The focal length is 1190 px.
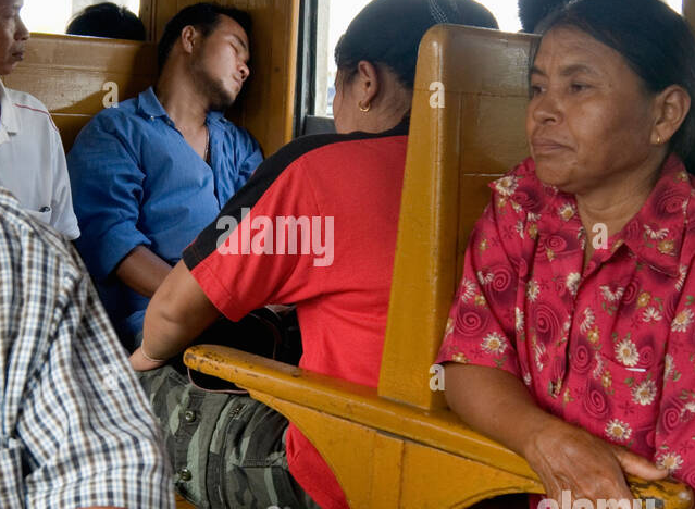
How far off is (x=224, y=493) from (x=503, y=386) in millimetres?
705

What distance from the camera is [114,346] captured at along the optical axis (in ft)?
4.46

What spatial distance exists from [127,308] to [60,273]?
89.8 inches

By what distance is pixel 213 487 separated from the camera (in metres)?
2.25

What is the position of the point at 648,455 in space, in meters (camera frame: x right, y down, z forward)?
(0.41, 0.27, 1.65)

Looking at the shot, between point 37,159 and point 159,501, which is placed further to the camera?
point 37,159

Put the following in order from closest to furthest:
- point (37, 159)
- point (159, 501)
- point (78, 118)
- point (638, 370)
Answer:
1. point (159, 501)
2. point (638, 370)
3. point (37, 159)
4. point (78, 118)

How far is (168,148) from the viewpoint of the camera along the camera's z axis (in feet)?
12.7

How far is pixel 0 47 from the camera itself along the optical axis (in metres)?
3.39

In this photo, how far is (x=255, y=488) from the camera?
7.15ft

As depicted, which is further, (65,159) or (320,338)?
(65,159)

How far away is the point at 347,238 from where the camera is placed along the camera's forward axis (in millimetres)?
2125

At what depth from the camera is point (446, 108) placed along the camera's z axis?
1.86m

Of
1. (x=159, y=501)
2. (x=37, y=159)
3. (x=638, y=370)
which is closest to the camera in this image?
(x=159, y=501)

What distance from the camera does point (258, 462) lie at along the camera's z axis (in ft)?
7.19

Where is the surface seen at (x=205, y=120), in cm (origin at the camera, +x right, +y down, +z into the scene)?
(-50, -47, 417)

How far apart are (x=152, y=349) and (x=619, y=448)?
3.42ft

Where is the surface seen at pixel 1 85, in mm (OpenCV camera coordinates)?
(-1020, -499, 3485)

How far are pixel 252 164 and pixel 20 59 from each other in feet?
3.49

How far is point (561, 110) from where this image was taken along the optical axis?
1793mm

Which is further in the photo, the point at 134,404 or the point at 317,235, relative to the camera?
the point at 317,235

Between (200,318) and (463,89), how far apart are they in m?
0.69

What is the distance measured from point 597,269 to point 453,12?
96 cm
